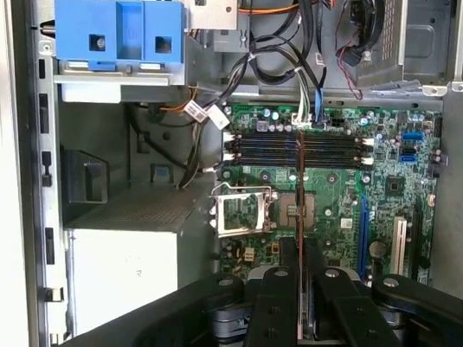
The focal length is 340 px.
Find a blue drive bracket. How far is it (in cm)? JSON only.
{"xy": [104, 33], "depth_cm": 21.8}
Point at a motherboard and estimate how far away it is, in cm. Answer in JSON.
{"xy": [373, 158], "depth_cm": 38.2}
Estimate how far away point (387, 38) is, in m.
0.276
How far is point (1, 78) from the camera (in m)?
0.218
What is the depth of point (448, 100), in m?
0.369
